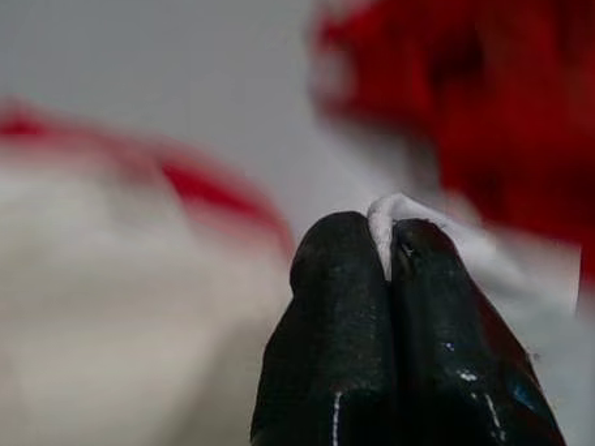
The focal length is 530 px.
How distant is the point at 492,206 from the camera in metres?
0.215

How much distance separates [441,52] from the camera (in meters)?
0.240

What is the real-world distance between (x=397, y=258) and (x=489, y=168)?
15.8 cm

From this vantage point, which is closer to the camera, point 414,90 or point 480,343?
point 480,343

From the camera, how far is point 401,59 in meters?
0.261

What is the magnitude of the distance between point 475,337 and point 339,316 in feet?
0.054

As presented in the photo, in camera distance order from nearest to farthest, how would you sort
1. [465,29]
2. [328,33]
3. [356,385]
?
[356,385], [465,29], [328,33]

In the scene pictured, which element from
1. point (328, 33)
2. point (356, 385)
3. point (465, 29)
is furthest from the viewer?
point (328, 33)

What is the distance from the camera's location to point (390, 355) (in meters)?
0.064

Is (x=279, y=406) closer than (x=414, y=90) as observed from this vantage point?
Yes

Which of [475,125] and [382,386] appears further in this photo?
[475,125]

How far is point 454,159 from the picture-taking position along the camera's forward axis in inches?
9.28

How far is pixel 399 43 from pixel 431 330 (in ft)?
0.731

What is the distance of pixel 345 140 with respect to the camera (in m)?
0.301

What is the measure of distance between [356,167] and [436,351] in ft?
0.743

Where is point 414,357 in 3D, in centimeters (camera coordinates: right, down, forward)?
(1.4, 1.6, 6.4)

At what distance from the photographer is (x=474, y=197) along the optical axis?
0.731 ft

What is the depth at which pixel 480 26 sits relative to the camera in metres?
0.224

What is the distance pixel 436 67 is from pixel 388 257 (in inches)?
7.43

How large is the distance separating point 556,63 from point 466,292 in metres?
0.191

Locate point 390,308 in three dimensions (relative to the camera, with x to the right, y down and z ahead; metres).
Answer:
(0.013, 0.012, 0.073)

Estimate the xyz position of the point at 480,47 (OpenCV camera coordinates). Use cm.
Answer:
(8.2, -7.9, 23.1)

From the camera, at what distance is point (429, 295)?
2.71 inches
